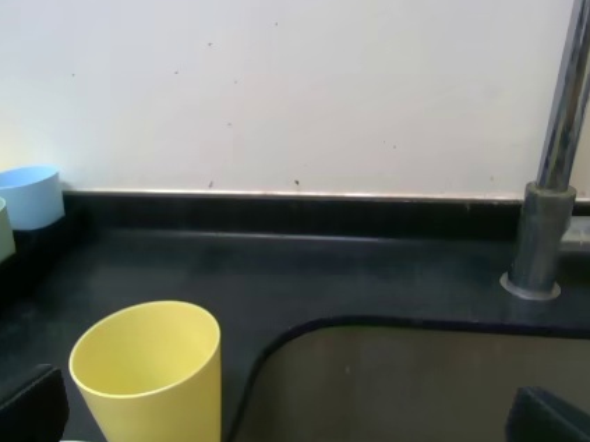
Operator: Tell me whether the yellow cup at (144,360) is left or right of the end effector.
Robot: Left, judging by the image.
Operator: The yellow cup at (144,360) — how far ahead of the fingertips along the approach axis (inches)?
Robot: Estimated 5.3 inches.
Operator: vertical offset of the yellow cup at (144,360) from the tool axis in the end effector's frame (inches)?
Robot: It's 4.8 inches down in the gripper's frame.
